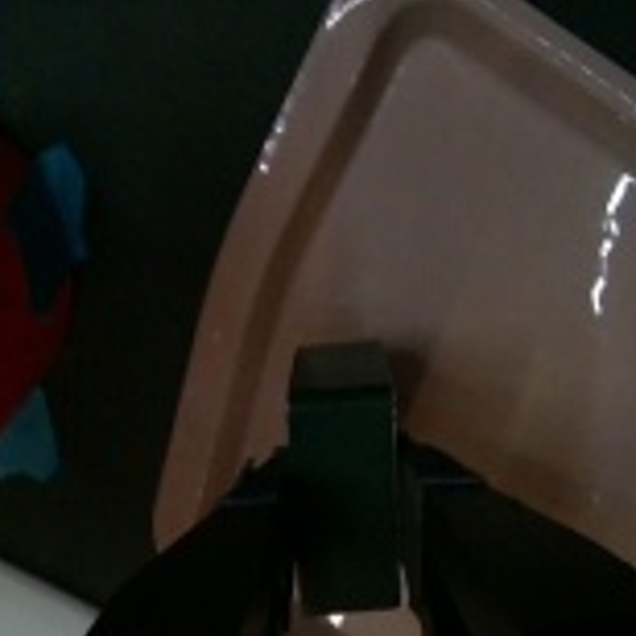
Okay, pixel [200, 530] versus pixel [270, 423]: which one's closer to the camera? pixel [200, 530]
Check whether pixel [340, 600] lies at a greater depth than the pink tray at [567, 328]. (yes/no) no
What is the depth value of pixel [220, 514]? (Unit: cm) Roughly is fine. 11
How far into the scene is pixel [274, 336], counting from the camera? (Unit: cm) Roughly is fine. 18
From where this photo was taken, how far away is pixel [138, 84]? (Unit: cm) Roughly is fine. 17
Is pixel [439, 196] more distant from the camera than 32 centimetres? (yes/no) no
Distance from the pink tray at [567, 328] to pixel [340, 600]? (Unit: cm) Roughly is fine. 8
